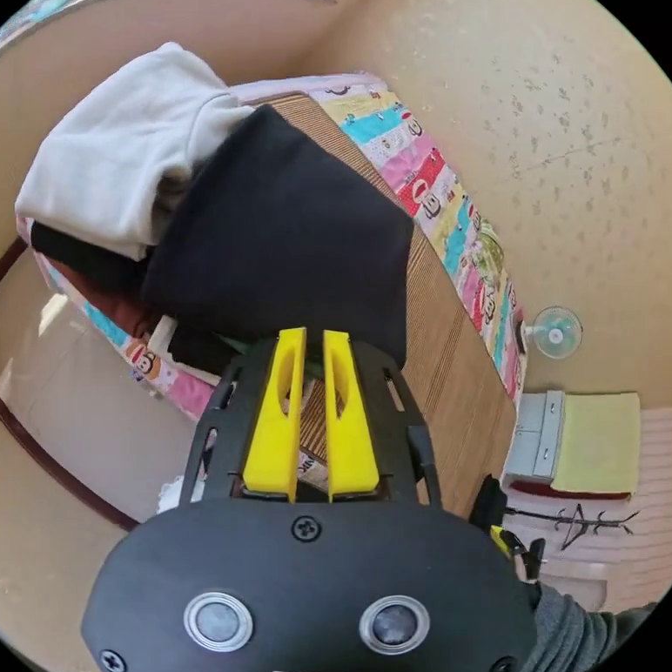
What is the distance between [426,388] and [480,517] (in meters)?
0.659

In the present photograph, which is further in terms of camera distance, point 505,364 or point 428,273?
point 505,364

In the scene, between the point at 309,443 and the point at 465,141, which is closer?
the point at 309,443

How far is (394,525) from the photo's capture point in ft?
0.154

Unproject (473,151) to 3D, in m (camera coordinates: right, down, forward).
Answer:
(0.685, -0.890, 0.887)

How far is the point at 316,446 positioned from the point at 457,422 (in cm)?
54.1

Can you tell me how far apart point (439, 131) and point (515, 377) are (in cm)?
134.4

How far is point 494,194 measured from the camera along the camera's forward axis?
991mm

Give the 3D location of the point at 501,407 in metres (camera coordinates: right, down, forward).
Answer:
(0.787, 0.333, 0.985)

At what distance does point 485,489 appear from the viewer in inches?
30.76

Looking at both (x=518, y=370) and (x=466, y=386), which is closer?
(x=466, y=386)

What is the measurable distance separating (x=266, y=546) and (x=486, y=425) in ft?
3.534

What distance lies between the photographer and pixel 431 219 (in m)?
0.786

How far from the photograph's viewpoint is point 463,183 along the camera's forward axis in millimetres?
1051

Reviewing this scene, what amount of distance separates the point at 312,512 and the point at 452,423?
78.2cm

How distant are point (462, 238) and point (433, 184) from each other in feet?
0.838

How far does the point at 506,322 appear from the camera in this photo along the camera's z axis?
45.87 inches

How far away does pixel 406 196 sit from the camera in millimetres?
717

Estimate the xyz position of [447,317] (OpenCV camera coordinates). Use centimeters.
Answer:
(36.5, -6.1, 75.6)

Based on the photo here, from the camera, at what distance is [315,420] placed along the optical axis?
0.409 metres

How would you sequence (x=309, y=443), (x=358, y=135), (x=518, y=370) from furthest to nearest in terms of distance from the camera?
1. (x=518, y=370)
2. (x=358, y=135)
3. (x=309, y=443)

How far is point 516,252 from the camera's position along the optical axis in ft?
3.735

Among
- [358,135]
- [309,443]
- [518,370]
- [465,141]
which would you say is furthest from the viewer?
[518,370]
